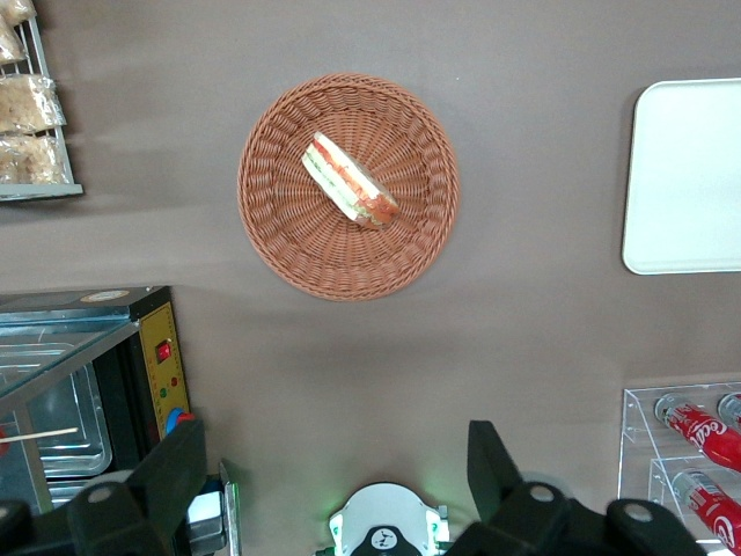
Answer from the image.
To slide the tray at [683, 214] away from the centre of the photo, which side of it should you push on, right or left?
A. left B. right
A.
Would the horizontal pixel coordinate of the centre be larger than that of the tray at [683, 214]?
A. yes B. no
B.
